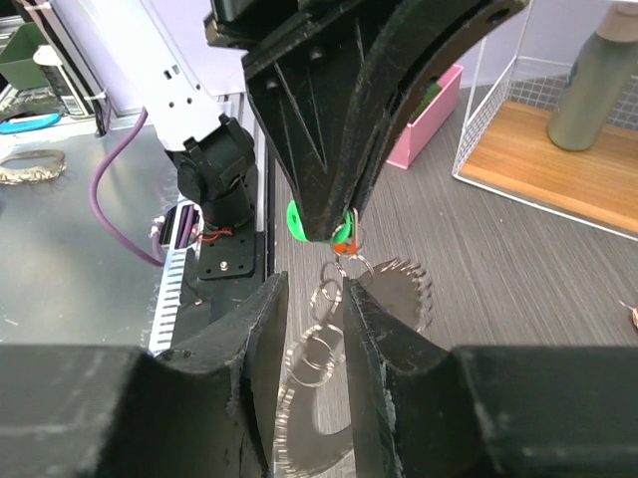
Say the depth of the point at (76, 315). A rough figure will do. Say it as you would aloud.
forty-six centimetres
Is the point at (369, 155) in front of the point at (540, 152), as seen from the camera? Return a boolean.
true
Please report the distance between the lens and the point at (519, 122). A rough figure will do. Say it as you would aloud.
fifty-seven centimetres
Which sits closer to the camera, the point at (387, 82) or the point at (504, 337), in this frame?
the point at (387, 82)
